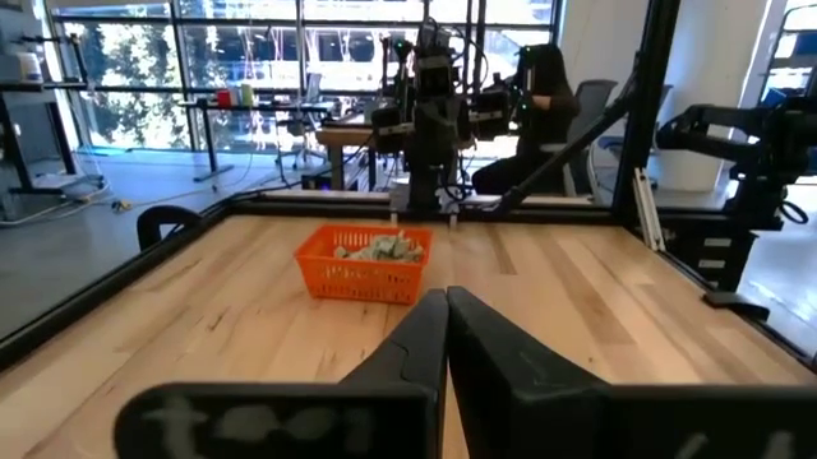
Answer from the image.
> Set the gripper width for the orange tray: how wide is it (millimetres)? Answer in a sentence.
The real-world width of the orange tray is close to 142 mm.
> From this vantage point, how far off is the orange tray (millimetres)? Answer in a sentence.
The estimated depth of the orange tray from the camera is 466 mm.
